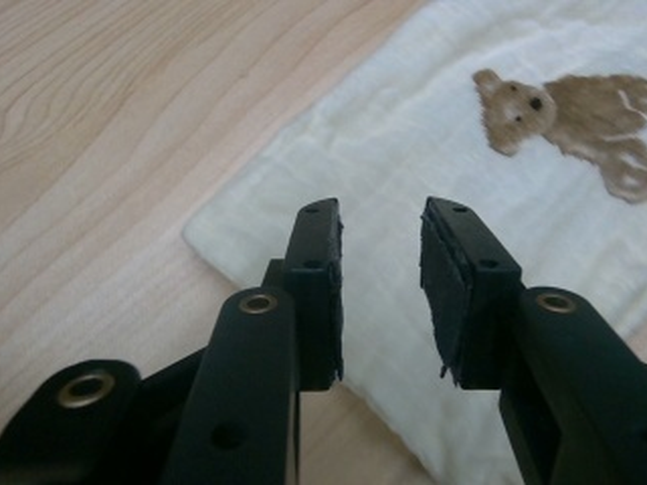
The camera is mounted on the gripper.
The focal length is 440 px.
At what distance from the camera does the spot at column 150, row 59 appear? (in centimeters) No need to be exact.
19
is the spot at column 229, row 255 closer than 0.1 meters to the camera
No.
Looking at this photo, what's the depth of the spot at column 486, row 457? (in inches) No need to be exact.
5
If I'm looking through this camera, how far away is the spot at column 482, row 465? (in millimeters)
130
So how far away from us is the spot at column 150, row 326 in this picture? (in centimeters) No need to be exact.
15
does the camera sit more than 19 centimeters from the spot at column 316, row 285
No.
